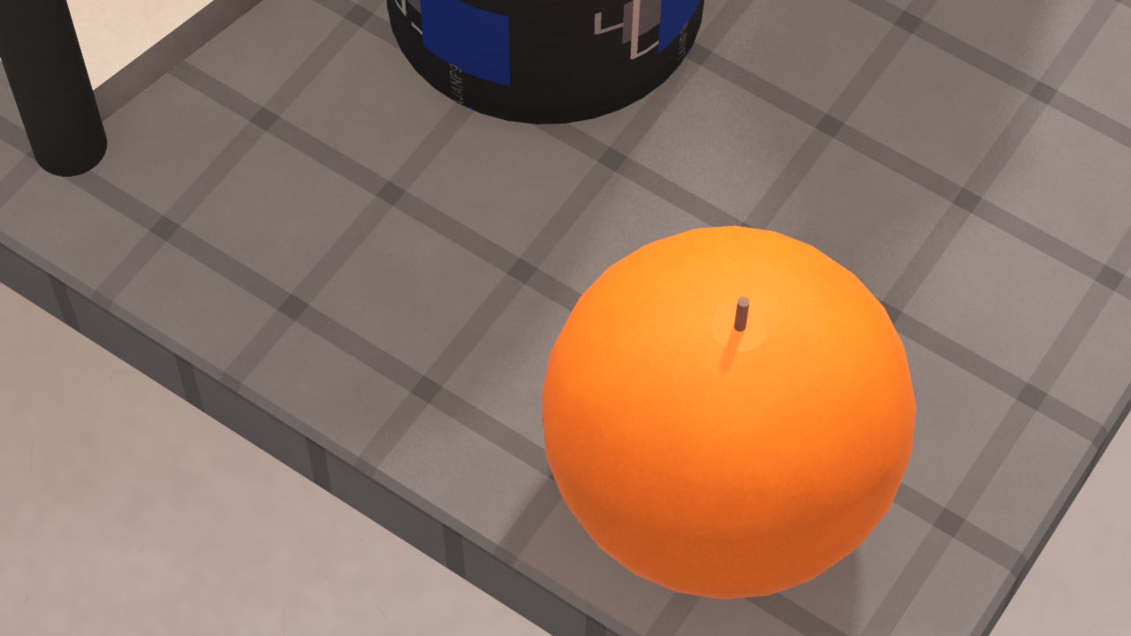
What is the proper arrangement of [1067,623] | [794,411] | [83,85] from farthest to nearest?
[1067,623] > [83,85] > [794,411]

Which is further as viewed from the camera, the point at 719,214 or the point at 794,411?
the point at 719,214

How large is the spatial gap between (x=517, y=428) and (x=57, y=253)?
0.12m

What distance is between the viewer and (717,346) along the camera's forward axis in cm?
47.1

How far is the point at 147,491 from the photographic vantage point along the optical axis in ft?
5.08

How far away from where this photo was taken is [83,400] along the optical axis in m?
1.58

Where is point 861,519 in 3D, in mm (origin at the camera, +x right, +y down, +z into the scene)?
(62, 43, 484)

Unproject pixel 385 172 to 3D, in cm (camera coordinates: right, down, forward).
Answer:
(-4.6, -3.7, 58.2)

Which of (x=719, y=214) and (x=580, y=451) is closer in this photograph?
(x=580, y=451)

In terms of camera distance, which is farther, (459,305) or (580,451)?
(459,305)

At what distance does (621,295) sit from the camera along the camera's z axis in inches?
19.13

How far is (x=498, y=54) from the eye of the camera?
0.56 m

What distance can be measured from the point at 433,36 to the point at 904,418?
0.527 ft

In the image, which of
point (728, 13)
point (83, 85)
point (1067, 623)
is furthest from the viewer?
point (1067, 623)

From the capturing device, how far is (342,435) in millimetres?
545

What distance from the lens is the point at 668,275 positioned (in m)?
0.48

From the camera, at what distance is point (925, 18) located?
23.94 inches

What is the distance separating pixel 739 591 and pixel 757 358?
5.4 centimetres

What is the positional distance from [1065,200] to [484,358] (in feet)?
0.50

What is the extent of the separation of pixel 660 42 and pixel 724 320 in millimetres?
120

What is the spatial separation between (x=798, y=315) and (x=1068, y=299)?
4.59 inches

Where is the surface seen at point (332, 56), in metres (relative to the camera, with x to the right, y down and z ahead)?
(-0.061, -0.069, 0.600)

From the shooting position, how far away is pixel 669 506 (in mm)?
473
